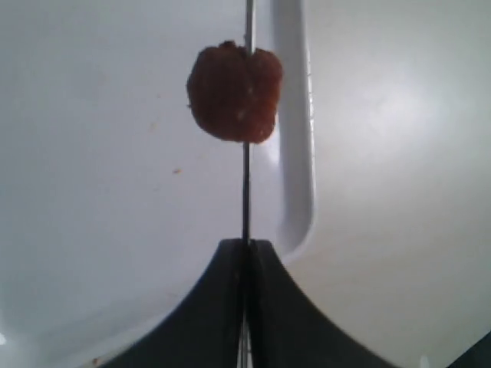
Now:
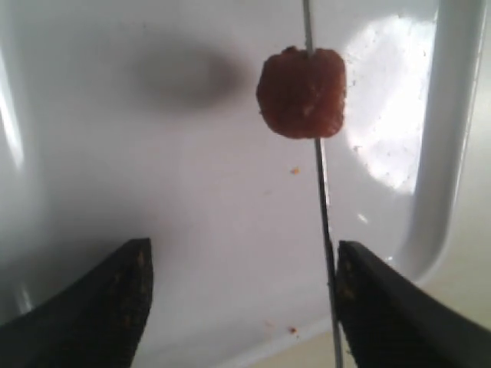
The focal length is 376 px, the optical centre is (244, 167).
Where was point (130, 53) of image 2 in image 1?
[25, 95]
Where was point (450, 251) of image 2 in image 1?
[323, 228]
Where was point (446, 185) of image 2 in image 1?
[308, 175]
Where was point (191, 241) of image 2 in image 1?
[93, 235]
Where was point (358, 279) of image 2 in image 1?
on the gripper
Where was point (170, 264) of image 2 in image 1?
[77, 254]
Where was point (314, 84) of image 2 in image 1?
moved
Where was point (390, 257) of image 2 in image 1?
[270, 236]
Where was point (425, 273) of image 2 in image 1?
[303, 247]
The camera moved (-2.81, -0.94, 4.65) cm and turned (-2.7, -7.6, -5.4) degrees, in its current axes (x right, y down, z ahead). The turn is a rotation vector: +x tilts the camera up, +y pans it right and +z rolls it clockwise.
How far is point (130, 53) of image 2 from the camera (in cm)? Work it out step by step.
In image 1: (25, 95)
Lens distortion: small
Without the rotation = (25, 95) rotated by (2.7, 7.6, 5.4) degrees = (93, 65)
Shift in x = 93 − 130 = -37 px
Pixels from centre = 93 − 244 = -151 px
Depth = (focal length × move right − pixels from centre × move ahead) ÷ shift = (376 × (-2.81) − (-151) × 4.65) ÷ (-37) = (-1056.56 − (-702.15)) ÷ (-37) = -354.41 ÷ (-37) = 9.6 cm
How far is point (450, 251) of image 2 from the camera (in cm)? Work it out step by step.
In image 1: (323, 228)
Lens distortion: small
Without the rotation = (323, 228) rotated by (2.7, 7.6, 5.4) degrees = (371, 222)
Shift in x = 371 − 450 = -79 px
Pixels from centre = 371 − 244 = 127 px
Depth = (focal length × move right − pixels from centre × move ahead) ÷ shift = (376 × (-2.81) − 127 × 4.65) ÷ (-79) = (-1056.56 − 590.55) ÷ (-79) = -1647.11 ÷ (-79) = 20.8 cm
